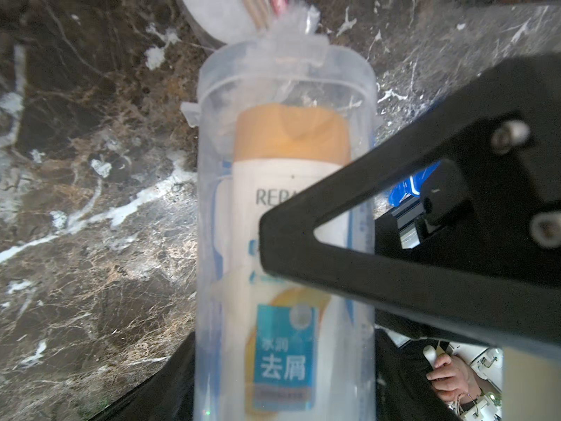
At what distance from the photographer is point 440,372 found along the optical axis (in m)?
0.51

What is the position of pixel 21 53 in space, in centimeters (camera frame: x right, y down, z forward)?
(-10.8, -6.1, 10.0)

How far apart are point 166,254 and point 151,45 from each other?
12.8 centimetres

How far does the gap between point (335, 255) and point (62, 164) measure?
14.7 centimetres

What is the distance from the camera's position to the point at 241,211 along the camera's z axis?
0.07 metres

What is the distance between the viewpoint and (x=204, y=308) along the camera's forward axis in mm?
79

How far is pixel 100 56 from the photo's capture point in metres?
0.11

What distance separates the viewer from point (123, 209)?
15.1cm

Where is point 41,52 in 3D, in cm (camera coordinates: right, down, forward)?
(-10.2, -6.3, 10.2)

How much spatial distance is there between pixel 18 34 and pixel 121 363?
0.800 feet

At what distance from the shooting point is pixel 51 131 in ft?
0.39

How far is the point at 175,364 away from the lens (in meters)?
0.08

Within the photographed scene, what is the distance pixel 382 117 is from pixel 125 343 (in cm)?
29.0

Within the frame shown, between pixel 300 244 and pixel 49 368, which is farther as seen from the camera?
pixel 49 368

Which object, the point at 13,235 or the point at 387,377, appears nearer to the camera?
the point at 387,377

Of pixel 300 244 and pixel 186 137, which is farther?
pixel 186 137

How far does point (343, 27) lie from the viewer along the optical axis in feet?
0.47

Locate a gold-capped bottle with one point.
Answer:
[291,174]
